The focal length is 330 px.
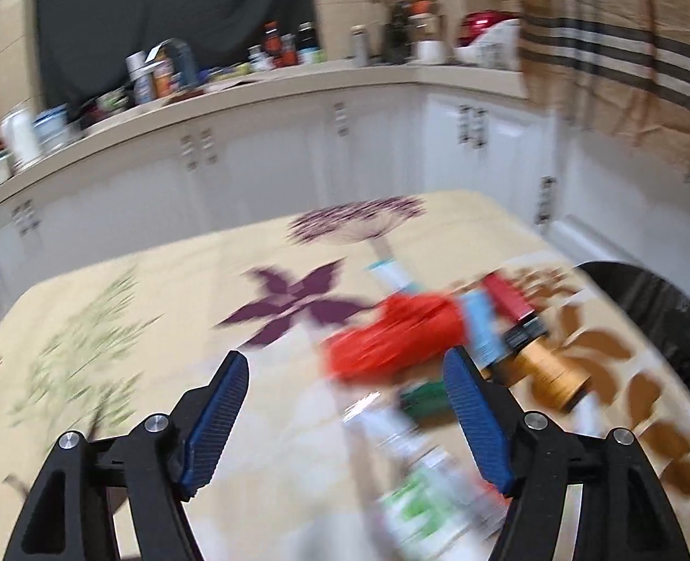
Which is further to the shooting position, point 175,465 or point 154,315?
point 154,315

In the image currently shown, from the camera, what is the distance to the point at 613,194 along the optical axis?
0.47 metres

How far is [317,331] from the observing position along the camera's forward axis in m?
0.26

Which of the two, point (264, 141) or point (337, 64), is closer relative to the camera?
point (264, 141)

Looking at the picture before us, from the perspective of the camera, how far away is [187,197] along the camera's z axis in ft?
3.33

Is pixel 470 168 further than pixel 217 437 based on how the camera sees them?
Yes

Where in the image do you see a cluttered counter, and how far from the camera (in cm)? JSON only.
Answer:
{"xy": [167, 81], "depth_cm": 119.4}

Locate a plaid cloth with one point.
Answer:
(666, 43)

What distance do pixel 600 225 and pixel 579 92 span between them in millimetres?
270

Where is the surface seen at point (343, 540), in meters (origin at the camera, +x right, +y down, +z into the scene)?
(-0.001, 0.135, 0.133)

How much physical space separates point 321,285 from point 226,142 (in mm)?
868

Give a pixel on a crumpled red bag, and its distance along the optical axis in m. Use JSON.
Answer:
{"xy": [394, 335], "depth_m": 0.203}

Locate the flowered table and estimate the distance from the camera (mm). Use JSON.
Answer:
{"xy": [135, 298], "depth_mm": 324}

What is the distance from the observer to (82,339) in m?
0.27

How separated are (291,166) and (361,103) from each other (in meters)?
0.32

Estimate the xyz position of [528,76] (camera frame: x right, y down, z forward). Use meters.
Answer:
(0.352, -0.387, 0.475)

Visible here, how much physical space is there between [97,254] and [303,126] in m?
0.90

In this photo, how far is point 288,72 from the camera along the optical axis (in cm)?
134.0

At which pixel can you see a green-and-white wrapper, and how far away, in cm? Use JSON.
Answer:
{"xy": [427, 518], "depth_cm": 12.1}

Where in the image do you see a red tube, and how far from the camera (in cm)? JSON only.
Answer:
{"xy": [505, 294], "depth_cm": 24.0}

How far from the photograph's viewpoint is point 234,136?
0.96 metres

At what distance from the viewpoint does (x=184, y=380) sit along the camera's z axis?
228 millimetres

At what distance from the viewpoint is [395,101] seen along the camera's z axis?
3.381 feet
